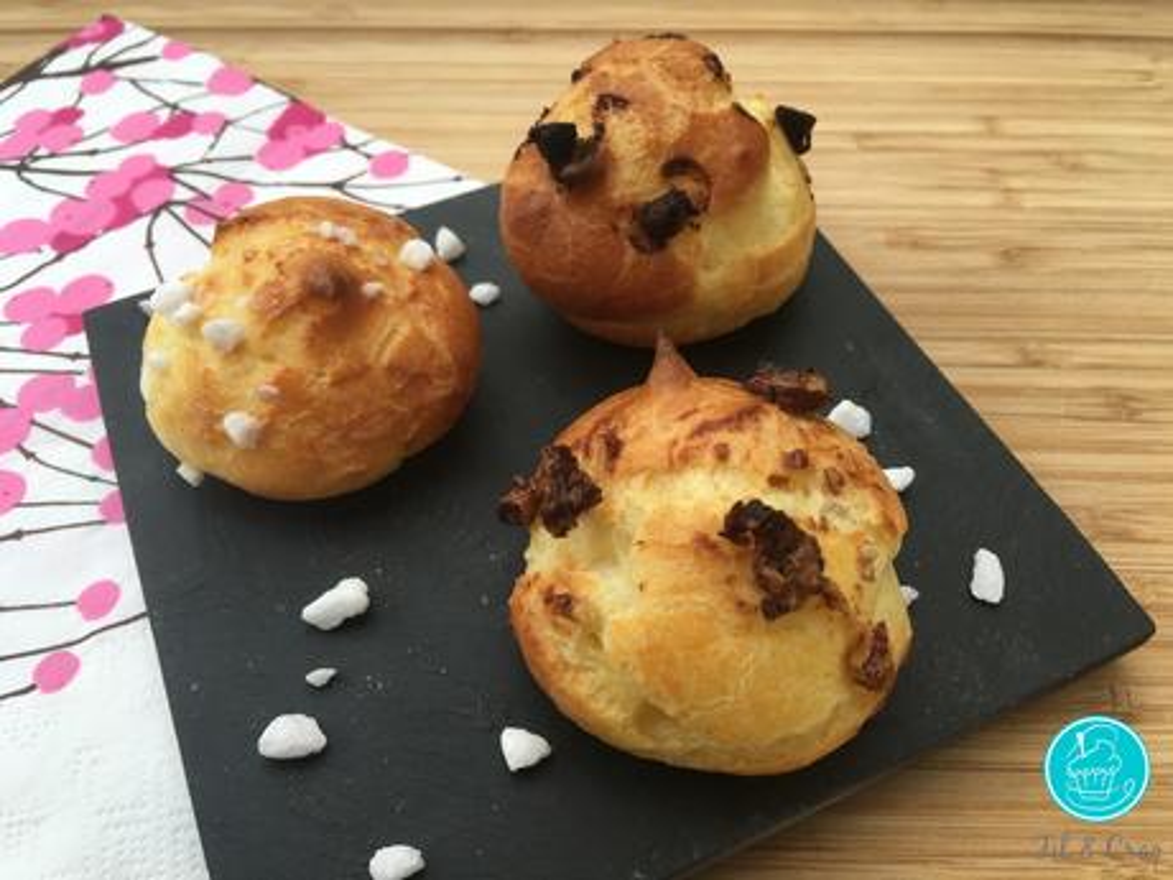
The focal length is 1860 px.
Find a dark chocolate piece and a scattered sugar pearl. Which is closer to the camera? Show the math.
Dark chocolate piece: pixel (779, 557), depth ≈ 23.1 cm
Scattered sugar pearl: pixel (337, 603), depth ≈ 26.3 cm
Depths: 23.1 < 26.3
Closer to the camera: dark chocolate piece
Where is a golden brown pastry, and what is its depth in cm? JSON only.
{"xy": [710, 575], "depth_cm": 23.4}
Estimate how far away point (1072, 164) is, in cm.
35.2
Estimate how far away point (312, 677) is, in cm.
25.8
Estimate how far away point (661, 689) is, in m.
0.235
